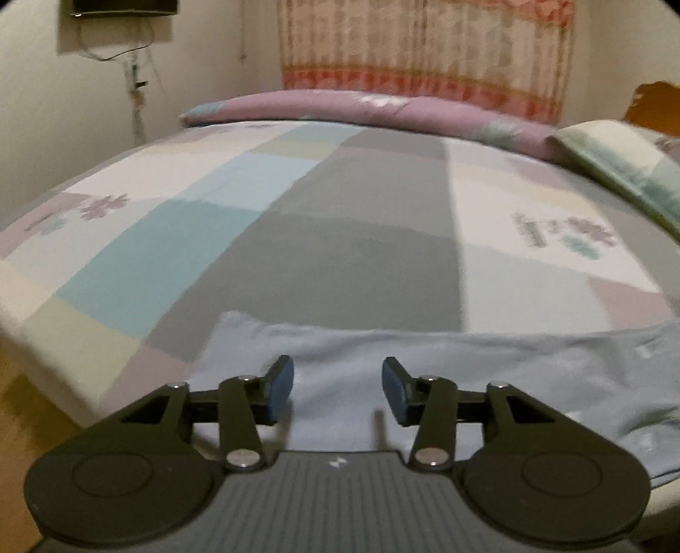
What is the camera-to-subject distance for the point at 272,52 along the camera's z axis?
7.164ft

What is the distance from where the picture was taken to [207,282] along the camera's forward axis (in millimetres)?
271

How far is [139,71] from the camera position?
3.798 ft

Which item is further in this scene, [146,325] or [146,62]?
[146,62]

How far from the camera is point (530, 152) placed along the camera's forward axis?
0.815m

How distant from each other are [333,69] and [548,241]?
2422 millimetres

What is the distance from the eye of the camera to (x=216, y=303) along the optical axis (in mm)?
249

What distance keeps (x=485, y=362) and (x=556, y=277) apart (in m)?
0.181

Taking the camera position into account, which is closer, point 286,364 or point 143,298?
point 286,364

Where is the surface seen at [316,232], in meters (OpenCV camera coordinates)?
(-0.026, -0.048, 0.345)

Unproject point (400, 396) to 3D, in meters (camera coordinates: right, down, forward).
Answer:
(0.022, 0.043, 0.109)

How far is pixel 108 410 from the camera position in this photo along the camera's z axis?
15.9cm

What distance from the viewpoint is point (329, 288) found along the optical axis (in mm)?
267

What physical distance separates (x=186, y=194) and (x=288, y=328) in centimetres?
34.5

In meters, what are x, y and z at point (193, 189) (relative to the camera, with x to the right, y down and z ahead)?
(-0.230, -0.139, 0.454)

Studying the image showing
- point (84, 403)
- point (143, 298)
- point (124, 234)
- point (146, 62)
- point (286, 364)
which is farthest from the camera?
point (146, 62)

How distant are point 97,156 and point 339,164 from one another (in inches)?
50.98

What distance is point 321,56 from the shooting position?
6.923ft

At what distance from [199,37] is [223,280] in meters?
2.135

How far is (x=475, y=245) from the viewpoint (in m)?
0.339

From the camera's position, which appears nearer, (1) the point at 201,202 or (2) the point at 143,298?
(2) the point at 143,298

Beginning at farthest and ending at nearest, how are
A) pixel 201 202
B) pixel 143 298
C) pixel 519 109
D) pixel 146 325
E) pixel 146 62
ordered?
pixel 519 109, pixel 146 62, pixel 201 202, pixel 143 298, pixel 146 325

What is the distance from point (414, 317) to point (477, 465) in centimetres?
19.5
